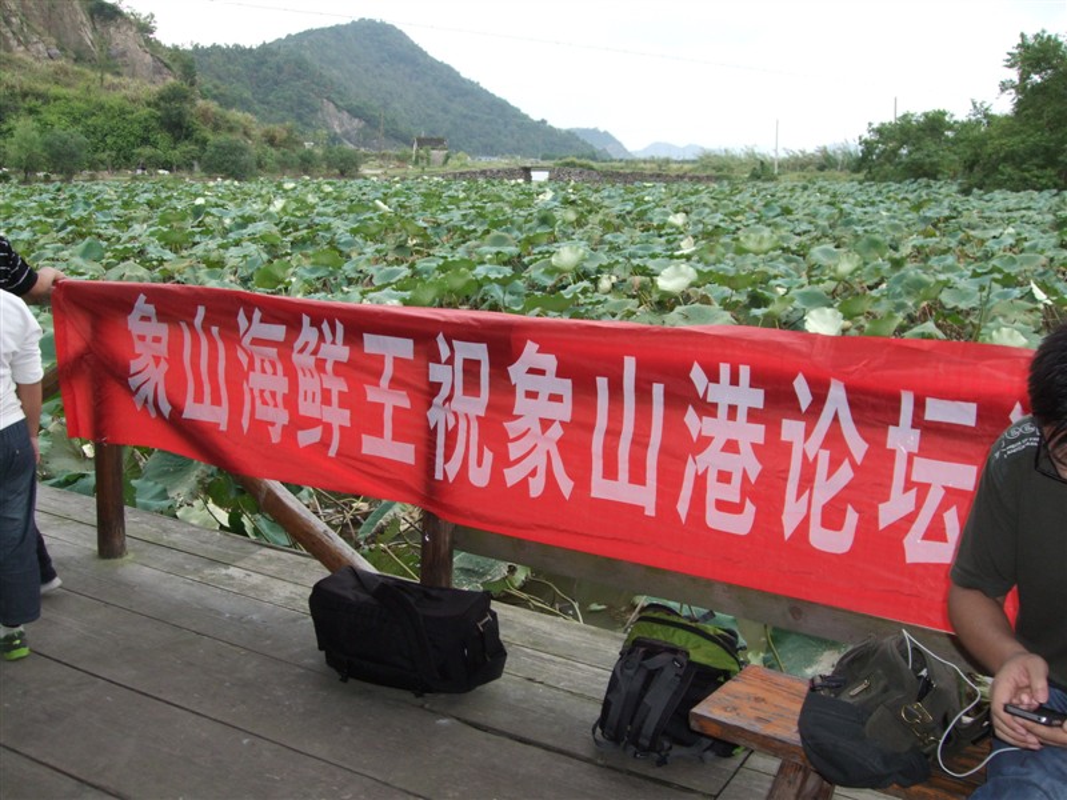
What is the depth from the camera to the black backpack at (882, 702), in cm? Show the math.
Opposite edges: (799, 712), (989, 712)
Actual span across the view ≈ 28.3 cm
Apparent span = 989 − 799 = 190 px
Focal length ≈ 950 px
Distance from the camera = focal length × actual span / apparent span = 950 × 28.3 / 190 = 141.5 cm
